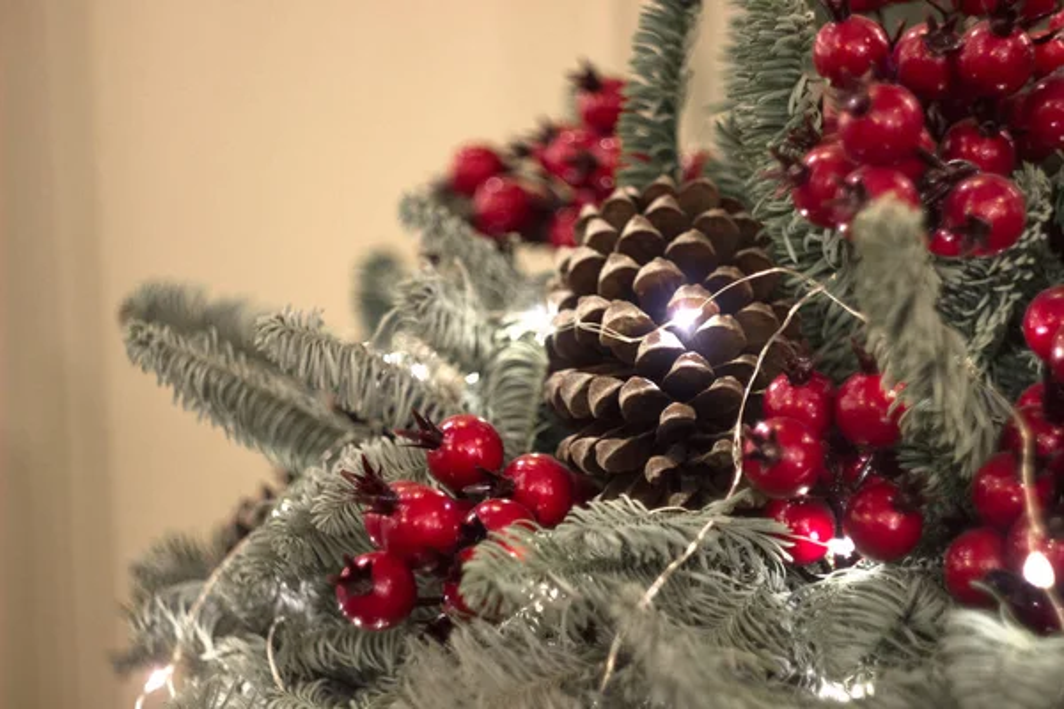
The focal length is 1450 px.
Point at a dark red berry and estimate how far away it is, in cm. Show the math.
Pixel: (458, 449)
Edge pixels: (398, 431), (500, 465)
Apparent size = sqrt((500 - 398)**2 + (465 - 431)**2) = 108 px
True size ~ 2.5 cm
Distance from the camera = focal length * true size / apparent size = 1450 * 2.5 / 108 = 33.6 cm
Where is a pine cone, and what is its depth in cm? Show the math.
Pixel: (658, 341)
Edge pixels: (641, 500), (680, 188)
Apparent size = sqrt((680 - 641)**2 + (500 - 188)**2) = 314 px
True size ~ 7.8 cm
Distance from the camera = focal length * true size / apparent size = 1450 * 7.8 / 314 = 36.0 cm
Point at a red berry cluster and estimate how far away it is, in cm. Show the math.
Pixel: (445, 518)
Edge pixels: (337, 601), (539, 454)
Apparent size = sqrt((539 - 337)**2 + (601 - 454)**2) = 250 px
True size ~ 5.6 cm
Distance from the camera = focal length * true size / apparent size = 1450 * 5.6 / 250 = 32.5 cm
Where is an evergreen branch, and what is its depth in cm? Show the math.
Pixel: (921, 339)
Edge pixels: (871, 208), (970, 474)
Apparent size = sqrt((970 - 871)**2 + (474 - 208)**2) = 284 px
True size ~ 5.1 cm
Distance from the camera = focal length * true size / apparent size = 1450 * 5.1 / 284 = 26.0 cm
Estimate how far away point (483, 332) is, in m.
0.415
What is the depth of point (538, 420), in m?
0.394
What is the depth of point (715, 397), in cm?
34.2
